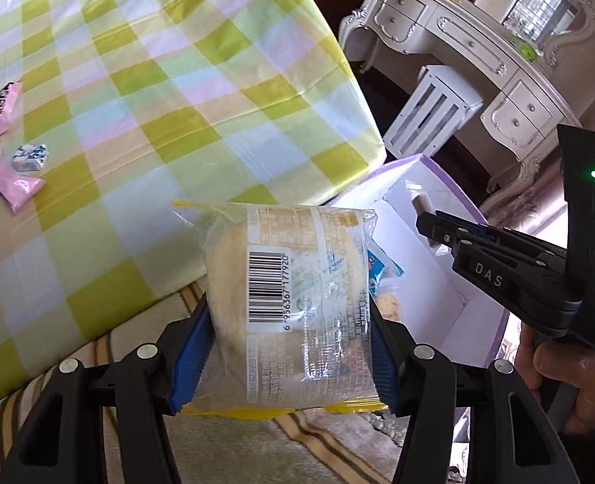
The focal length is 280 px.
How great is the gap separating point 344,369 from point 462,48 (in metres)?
1.360

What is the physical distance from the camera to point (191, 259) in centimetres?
17.7

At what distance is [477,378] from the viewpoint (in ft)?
0.213

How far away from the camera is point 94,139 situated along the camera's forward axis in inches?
7.41

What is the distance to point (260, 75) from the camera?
0.915ft

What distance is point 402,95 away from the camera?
5.160 feet

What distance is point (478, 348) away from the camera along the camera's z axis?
11.27 inches

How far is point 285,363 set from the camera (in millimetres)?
83

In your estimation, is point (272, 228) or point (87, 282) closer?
point (272, 228)

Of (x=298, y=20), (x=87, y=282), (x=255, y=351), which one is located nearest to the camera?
(x=255, y=351)

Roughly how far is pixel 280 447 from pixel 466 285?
0.422 metres

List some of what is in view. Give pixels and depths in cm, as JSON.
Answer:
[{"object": "bun packet", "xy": [287, 289], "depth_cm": 9.1}]

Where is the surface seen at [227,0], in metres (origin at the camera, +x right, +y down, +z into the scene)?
(-0.088, -0.310, 0.257)

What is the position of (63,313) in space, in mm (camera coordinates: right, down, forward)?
(-148, 48, 130)

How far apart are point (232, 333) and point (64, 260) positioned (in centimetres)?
14.9

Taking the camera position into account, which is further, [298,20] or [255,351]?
[298,20]

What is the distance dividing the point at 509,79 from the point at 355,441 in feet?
4.362

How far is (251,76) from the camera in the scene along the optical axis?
0.276 meters
